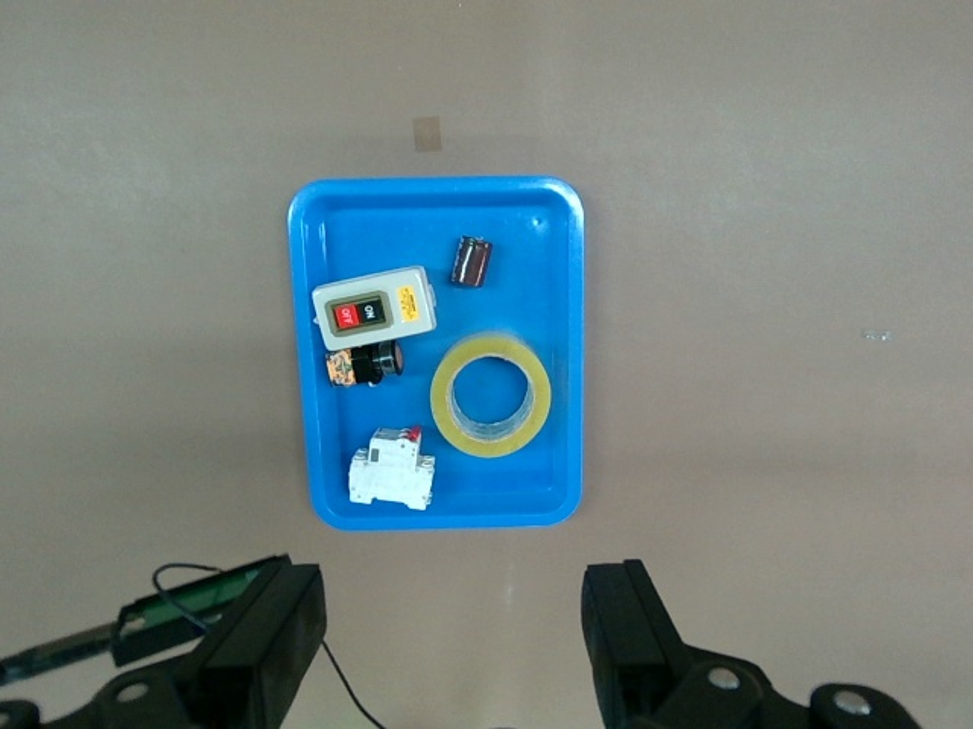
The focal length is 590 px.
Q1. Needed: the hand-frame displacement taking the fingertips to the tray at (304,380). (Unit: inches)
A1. left by 6.4, up by 0.8, forward by 15.2

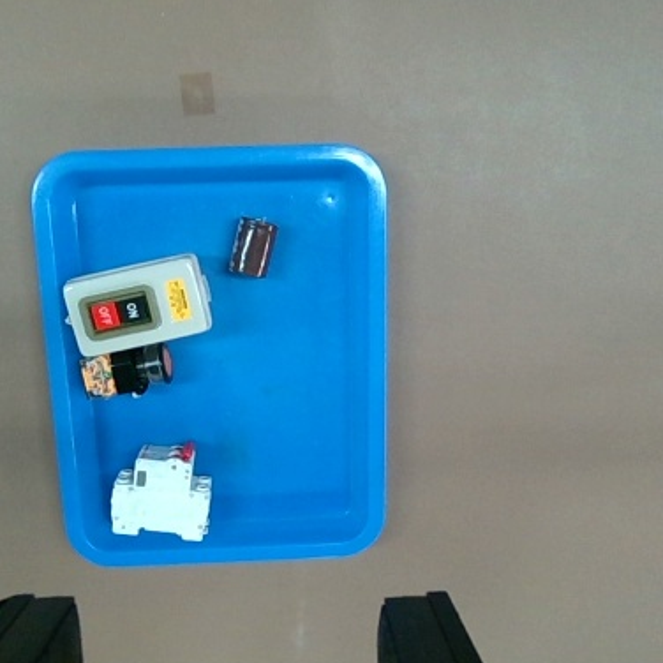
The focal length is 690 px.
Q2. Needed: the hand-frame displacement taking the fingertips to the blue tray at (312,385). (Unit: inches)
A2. right by 1.7, up by 0.6, forward by 16.1

